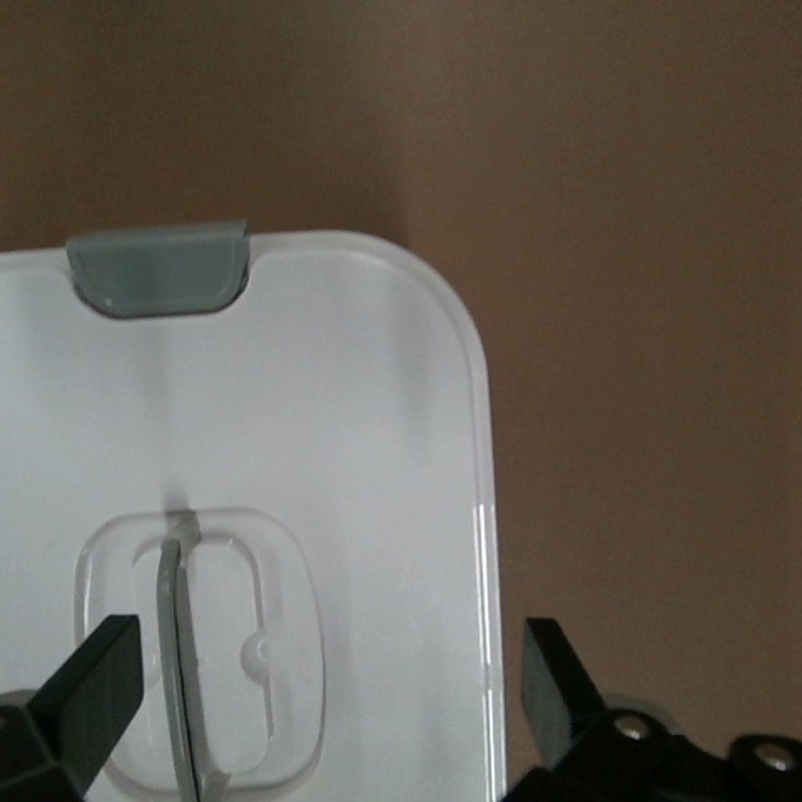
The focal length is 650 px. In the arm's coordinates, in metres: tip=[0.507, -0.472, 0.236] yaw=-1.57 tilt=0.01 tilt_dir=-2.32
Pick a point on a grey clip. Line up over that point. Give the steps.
Grey clip: at (156, 271)
Going straight down, the gripper lands at: (343, 549)
Error right in the image ≈ -0.064 m
Error up in the image ≈ 0.105 m
Image right, in the arm's axes = (cos(yaw), sin(yaw)) = (cos(-1.57), sin(-1.57)) = (0.001, -1.000)
Image up, in the arm's axes = (-sin(yaw), cos(yaw)) = (1.000, 0.001)
Move = error right · image right + error up · image up = -0.064 · (0.001, -1.000) + 0.105 · (1.000, 0.001) = (0.105, 0.064) m
Target = tip + move = (0.507, -0.472) + (0.105, 0.064) = (0.612, -0.408) m
Distance to move = √(0.105² + 0.064²) = 0.123 m
Lined up to begin with (within 0.02 m)? 0.123 ≥ 0.02, so no
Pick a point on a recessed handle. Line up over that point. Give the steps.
Recessed handle: at (187, 662)
Going straight down, the gripper lands at: (343, 549)
Error right in the image ≈ -0.062 m
Error up in the image ≈ -0.045 m
Image right, in the arm's axes = (cos(yaw), sin(yaw)) = (cos(-1.57), sin(-1.57)) = (0.001, -1.000)
Image up, in the arm's axes = (-sin(yaw), cos(yaw)) = (1.000, 0.001)
Move = error right · image right + error up · image up = -0.062 · (0.001, -1.000) + (-0.045) · (1.000, 0.001) = (-0.045, 0.062) m
Target = tip + move = (0.507, -0.472) + (-0.045, 0.062) = (0.462, -0.410) m
Distance to move = √((-0.045)² + 0.062²) = 0.077 m
Lined up to begin with (within 0.02 m)? 0.077 ≥ 0.02, so no
